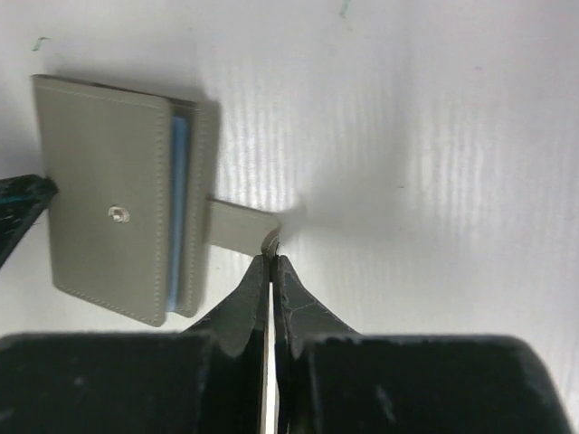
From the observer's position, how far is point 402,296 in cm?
17.0

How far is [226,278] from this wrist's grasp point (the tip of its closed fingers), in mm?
46

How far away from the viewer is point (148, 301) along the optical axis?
181mm

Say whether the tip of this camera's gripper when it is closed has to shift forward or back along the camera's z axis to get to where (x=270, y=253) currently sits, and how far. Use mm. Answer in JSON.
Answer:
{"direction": "forward", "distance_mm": 23}

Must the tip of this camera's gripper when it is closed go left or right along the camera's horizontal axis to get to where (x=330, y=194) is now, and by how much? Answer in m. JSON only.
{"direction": "right", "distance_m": 0.024}

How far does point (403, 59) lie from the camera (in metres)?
0.139

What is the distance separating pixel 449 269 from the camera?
0.161 m

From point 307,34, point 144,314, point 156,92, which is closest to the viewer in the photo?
point 307,34

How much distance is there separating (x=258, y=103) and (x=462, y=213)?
0.296 feet

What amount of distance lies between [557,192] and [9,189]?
218 mm

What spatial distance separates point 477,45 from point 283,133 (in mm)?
74

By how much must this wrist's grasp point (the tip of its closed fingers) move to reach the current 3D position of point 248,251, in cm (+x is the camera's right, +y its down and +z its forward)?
(-1.2, -0.1, 2.8)

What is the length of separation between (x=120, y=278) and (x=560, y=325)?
0.620 ft

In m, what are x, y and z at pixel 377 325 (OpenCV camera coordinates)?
(0.040, 0.049, 0.177)

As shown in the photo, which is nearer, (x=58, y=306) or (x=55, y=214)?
(x=55, y=214)

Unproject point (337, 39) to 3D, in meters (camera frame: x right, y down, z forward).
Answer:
(0.017, -0.064, 0.141)

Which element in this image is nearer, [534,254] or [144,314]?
[534,254]

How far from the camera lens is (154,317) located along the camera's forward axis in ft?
0.600

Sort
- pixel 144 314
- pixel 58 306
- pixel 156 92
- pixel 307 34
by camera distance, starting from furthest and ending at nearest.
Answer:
1. pixel 58 306
2. pixel 144 314
3. pixel 156 92
4. pixel 307 34

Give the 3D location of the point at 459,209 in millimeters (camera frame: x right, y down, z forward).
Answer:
(65, -3, 152)

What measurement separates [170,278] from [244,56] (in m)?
0.102

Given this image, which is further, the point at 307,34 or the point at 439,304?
the point at 439,304

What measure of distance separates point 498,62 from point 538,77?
0.54 inches

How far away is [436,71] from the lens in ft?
0.452

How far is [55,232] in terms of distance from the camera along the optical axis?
184 millimetres

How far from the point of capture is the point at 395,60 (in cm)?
13.9

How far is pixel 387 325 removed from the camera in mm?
176
